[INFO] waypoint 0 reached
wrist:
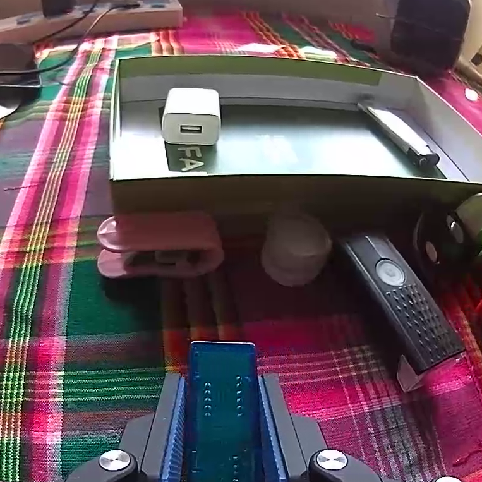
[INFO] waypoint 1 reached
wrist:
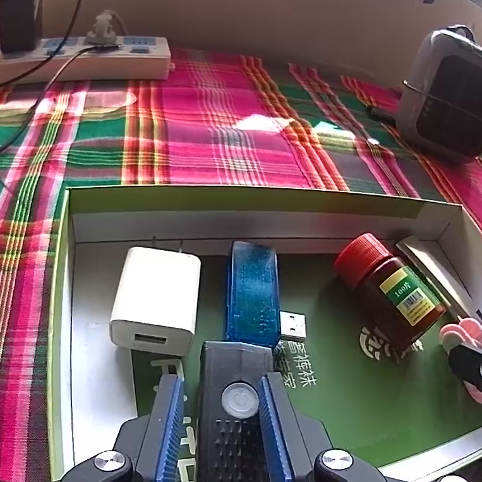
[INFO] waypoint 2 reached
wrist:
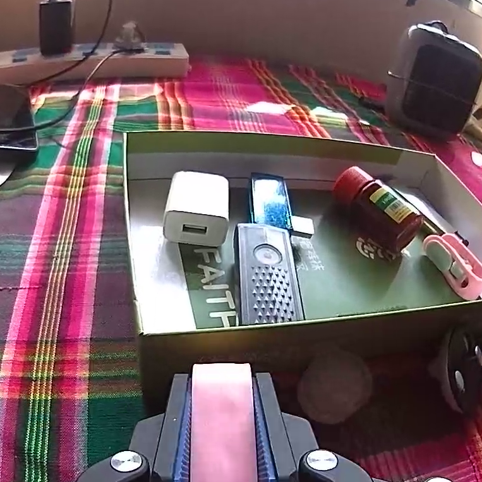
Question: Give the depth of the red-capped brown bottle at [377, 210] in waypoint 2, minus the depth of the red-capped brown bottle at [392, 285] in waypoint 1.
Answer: 5 centimeters

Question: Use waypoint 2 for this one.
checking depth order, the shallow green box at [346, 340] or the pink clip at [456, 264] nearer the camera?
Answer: The shallow green box

